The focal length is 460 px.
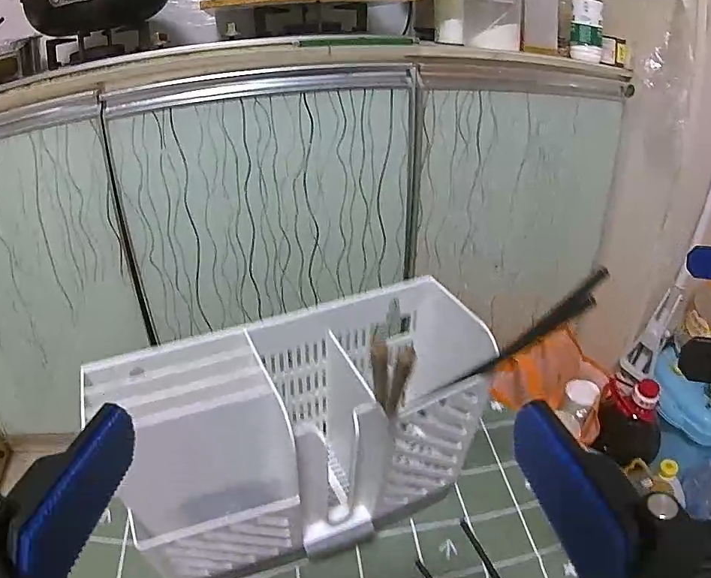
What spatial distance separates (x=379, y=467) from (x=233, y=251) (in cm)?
49.0

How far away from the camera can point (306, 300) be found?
0.764 m

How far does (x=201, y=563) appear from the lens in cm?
24.7

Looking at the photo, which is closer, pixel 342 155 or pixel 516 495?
pixel 516 495

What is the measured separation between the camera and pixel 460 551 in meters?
0.320

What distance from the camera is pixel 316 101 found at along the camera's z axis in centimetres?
60.0

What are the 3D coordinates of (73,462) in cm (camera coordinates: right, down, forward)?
(-5.7, 3.6, 7.7)

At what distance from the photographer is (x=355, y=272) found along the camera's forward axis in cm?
75.5

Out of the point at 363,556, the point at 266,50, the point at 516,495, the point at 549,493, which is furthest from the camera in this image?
the point at 266,50

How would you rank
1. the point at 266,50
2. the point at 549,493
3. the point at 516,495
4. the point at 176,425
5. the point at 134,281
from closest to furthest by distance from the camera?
the point at 549,493 < the point at 176,425 < the point at 516,495 < the point at 266,50 < the point at 134,281

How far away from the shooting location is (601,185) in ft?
2.548

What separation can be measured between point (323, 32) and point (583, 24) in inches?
20.33

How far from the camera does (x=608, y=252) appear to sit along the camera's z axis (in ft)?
2.755

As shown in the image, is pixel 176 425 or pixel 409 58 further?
pixel 409 58

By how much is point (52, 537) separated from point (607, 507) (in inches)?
4.01

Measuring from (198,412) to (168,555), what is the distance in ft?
0.346

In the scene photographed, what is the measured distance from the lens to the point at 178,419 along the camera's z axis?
0.208 meters

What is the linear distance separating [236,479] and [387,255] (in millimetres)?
548

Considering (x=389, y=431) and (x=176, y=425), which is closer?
(x=176, y=425)

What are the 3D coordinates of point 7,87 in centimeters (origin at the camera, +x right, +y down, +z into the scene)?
(-55.3, -32.5, 53.1)

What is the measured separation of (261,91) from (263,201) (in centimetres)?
16.2

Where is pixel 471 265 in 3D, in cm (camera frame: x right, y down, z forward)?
(20.3, -4.1, 78.7)

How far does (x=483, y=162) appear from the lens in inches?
27.14
